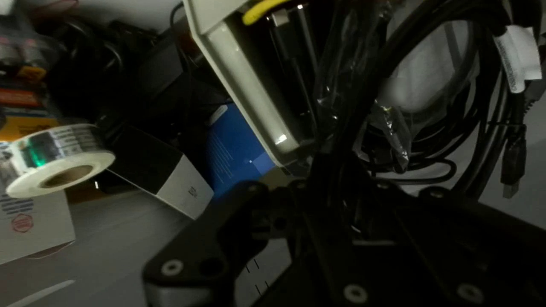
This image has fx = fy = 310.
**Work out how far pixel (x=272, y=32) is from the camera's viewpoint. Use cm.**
17.2 centimetres

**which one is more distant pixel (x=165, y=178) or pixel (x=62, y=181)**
Pixel (x=165, y=178)

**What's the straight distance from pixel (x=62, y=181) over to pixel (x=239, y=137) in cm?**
18.2 centimetres

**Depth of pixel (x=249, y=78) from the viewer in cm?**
18.4 centimetres

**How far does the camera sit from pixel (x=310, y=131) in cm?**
20.6 centimetres

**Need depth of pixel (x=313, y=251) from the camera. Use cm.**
8.9 centimetres

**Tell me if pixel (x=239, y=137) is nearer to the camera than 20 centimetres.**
No

